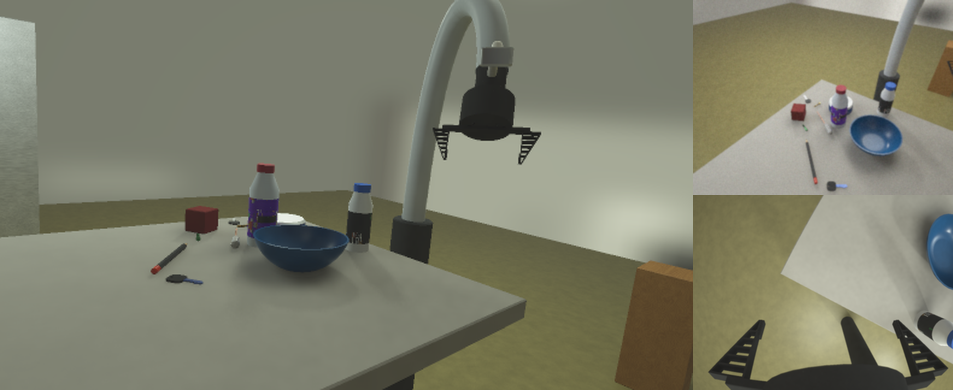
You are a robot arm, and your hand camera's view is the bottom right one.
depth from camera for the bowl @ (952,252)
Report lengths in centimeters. It's roughly 29.2cm from the lens.
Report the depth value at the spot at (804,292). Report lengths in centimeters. It's roughly 113.6cm from the lens.
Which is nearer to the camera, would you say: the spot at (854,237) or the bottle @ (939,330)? The bottle @ (939,330) is nearer.
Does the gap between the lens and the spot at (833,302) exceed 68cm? yes
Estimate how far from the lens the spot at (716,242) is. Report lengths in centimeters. 110.4cm, roughly.
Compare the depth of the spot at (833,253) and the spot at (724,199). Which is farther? I think the spot at (724,199).
